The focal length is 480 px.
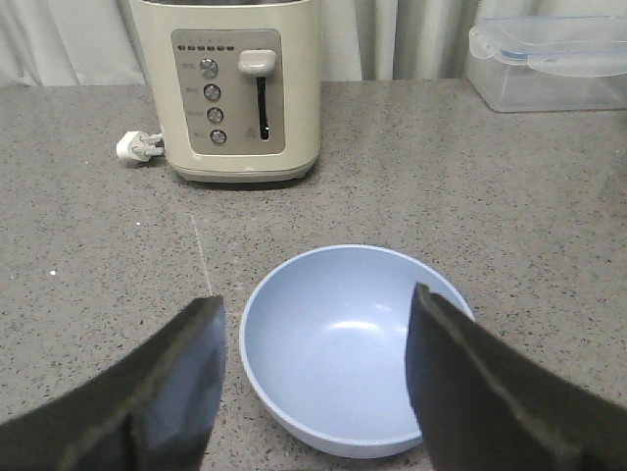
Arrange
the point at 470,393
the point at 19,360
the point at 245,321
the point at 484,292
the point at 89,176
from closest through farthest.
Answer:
the point at 470,393 < the point at 245,321 < the point at 19,360 < the point at 484,292 < the point at 89,176

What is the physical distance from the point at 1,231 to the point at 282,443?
1.027 feet

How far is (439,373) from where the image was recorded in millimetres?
97

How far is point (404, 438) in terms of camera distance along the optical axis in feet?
0.734

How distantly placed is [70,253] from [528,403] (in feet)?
1.319

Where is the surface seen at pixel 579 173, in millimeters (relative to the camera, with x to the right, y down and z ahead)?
(267, -41, 489)

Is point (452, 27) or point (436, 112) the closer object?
point (436, 112)

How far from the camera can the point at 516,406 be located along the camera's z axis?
0.233 feet

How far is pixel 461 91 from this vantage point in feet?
2.087

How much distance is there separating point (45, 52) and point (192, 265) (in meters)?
0.423

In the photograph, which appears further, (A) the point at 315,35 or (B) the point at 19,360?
(A) the point at 315,35

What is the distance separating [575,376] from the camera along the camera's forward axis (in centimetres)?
31.1

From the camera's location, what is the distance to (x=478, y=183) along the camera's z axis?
474mm

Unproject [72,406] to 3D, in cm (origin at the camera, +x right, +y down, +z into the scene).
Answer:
(-3.5, 2.8, 7.0)

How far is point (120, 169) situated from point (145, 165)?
2.4 cm

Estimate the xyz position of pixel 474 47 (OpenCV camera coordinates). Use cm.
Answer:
(19.8, -20.4, 59.6)

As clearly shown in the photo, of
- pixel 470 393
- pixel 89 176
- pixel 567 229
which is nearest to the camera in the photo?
pixel 470 393

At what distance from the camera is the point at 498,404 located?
7.5 cm

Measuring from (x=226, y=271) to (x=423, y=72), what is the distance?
1.435 ft

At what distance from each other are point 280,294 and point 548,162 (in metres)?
0.344

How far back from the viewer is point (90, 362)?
1.046ft

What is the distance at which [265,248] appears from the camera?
403mm

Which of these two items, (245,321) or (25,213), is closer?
(245,321)
